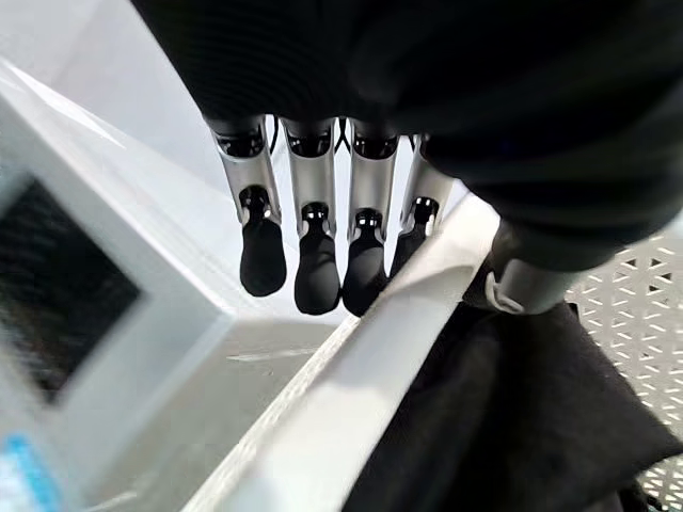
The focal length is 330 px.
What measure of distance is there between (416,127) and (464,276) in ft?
0.21

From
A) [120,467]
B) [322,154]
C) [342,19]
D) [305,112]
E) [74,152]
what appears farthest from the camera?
[74,152]

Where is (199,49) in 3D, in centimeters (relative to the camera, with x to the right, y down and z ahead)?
(-2.7, -4.1, 6.1)

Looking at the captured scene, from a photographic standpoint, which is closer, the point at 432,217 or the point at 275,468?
the point at 275,468

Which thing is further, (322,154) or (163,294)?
(163,294)

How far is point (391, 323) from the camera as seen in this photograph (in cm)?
9.6

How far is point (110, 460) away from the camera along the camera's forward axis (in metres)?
0.19

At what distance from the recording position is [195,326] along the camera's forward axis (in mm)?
191

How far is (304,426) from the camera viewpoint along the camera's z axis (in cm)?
7.7

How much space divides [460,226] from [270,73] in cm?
8.5

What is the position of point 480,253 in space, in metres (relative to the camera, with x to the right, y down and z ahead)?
(0.048, -0.008, 0.120)

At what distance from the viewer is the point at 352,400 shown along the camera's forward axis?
0.271ft

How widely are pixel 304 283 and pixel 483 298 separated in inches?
2.58

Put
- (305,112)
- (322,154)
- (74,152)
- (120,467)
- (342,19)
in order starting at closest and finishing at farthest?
(342,19) → (305,112) → (322,154) → (120,467) → (74,152)

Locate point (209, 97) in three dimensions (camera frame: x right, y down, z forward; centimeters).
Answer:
(-3.0, -3.9, 7.3)

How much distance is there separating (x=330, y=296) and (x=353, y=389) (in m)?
0.05

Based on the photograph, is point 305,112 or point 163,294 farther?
point 163,294

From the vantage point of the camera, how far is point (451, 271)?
113 mm

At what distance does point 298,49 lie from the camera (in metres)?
0.06

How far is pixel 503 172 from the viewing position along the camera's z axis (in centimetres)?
6.2

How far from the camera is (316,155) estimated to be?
118mm

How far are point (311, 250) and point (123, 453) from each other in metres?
0.17

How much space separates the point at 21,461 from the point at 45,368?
6.1 cm
